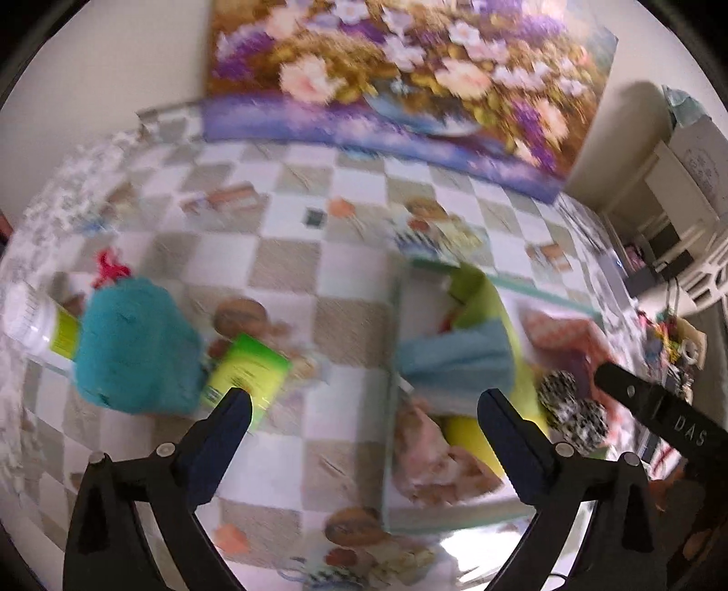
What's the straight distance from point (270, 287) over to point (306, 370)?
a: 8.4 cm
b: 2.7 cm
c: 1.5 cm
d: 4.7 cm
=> a
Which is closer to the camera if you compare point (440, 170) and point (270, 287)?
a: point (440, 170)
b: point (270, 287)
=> b
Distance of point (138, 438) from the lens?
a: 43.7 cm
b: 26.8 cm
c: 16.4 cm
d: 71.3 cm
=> c
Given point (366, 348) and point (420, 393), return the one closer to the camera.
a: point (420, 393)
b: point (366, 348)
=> a
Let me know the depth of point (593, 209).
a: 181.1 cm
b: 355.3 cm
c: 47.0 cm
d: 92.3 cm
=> c
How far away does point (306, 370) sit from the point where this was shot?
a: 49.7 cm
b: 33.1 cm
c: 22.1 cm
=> c
